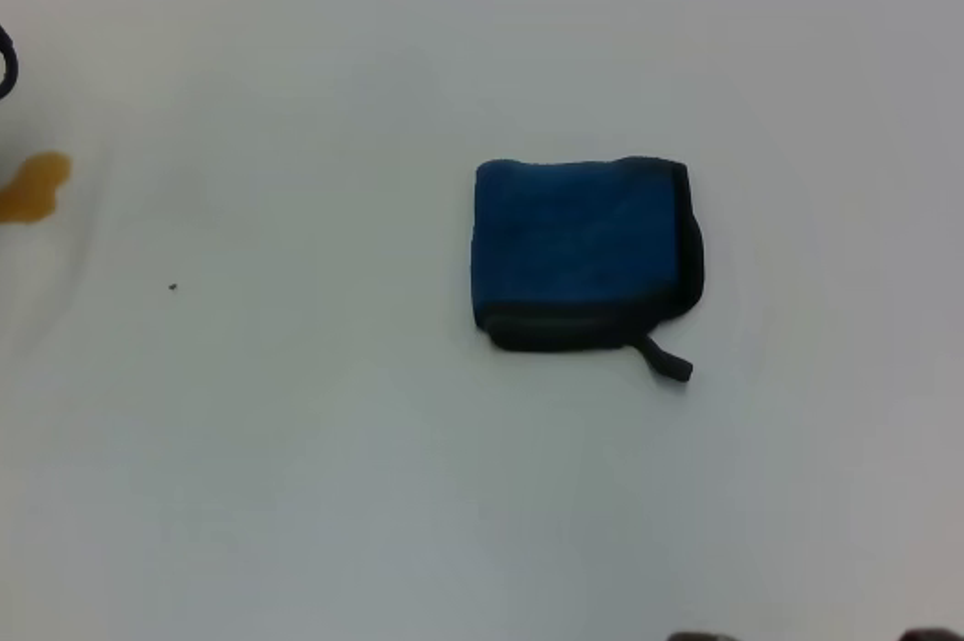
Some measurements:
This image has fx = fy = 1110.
Need to know how long the stain at (24, 200) is before moving on.
A) 11.7 centimeters
B) 5.5 centimeters
B
